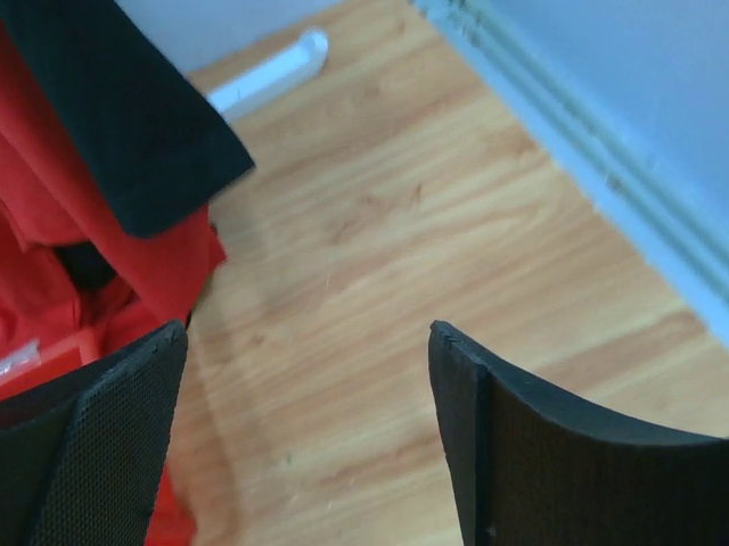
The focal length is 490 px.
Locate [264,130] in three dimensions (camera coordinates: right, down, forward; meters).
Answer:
(-0.095, -0.135, 0.456)

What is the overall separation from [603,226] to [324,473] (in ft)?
0.83

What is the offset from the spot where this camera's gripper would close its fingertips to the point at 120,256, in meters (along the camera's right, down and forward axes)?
(-0.099, -0.026, 0.075)

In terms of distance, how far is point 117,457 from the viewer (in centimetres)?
9.6

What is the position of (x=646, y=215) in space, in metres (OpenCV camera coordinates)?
(0.211, -0.043, 0.382)

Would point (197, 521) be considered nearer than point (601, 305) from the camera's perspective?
Yes

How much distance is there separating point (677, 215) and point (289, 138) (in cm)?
32.2

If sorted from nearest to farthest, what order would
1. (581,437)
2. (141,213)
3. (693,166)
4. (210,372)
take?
(581,437) < (141,213) < (210,372) < (693,166)

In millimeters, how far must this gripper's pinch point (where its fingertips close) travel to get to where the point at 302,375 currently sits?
199

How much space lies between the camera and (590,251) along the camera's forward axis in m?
0.34

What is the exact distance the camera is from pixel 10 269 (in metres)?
0.27

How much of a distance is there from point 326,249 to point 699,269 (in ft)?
0.88

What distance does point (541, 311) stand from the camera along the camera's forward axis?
33.2 centimetres

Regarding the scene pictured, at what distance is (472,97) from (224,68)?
26.0 centimetres

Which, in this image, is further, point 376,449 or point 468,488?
point 376,449

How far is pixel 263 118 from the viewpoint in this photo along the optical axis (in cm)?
46.4

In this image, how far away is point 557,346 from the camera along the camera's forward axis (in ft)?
1.05

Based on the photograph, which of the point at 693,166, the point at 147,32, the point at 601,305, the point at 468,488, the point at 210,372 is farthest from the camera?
the point at 147,32

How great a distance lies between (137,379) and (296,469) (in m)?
0.23

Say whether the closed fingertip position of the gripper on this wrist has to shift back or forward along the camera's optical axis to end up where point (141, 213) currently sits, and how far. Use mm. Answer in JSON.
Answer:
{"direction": "forward", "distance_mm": 40}

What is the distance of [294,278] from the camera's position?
0.38m

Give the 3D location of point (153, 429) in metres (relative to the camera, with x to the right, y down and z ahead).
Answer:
(-0.052, 0.038, 0.116)

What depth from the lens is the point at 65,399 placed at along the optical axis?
8.2 cm

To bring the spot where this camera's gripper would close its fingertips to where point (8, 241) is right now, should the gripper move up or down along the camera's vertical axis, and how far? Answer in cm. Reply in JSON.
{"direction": "up", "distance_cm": 3.6}

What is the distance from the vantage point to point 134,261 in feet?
0.75

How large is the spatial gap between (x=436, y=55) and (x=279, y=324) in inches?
11.58

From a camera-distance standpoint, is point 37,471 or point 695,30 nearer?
point 37,471
